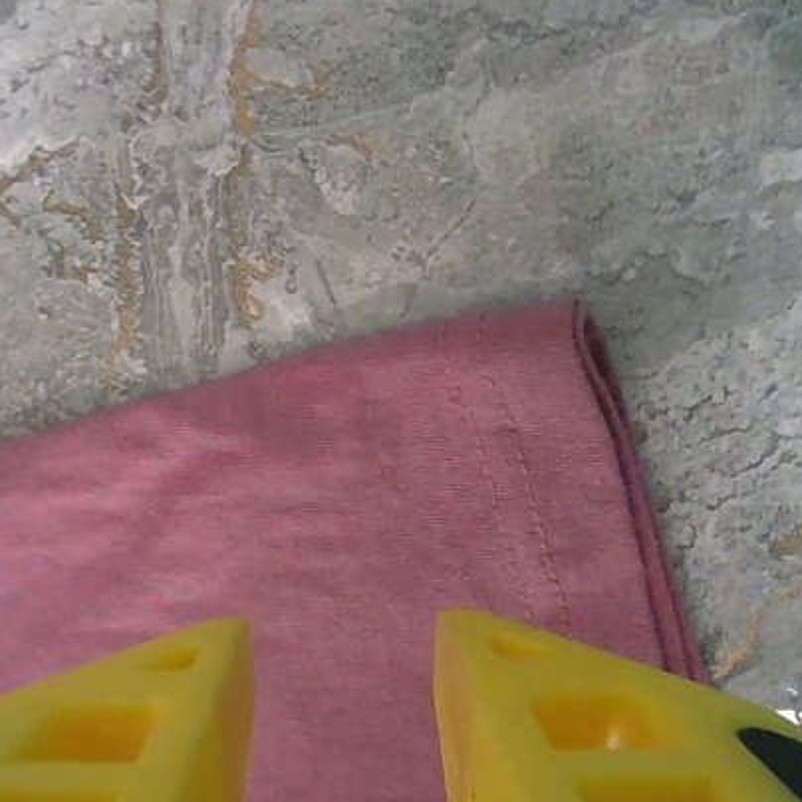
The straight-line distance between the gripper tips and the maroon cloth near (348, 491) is 0.050m.
